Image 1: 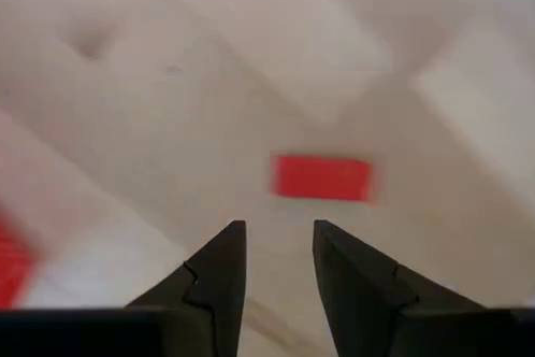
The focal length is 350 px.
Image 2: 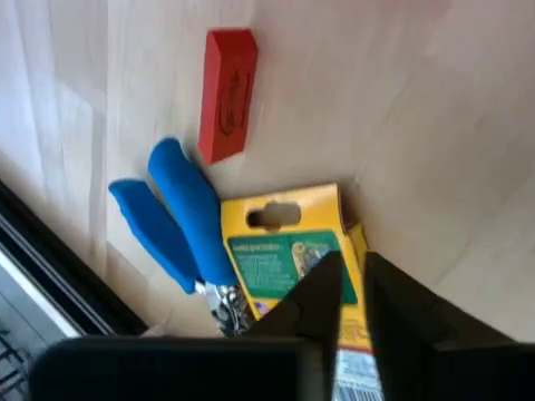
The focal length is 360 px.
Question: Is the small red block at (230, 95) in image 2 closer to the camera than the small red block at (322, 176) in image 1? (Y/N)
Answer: Y

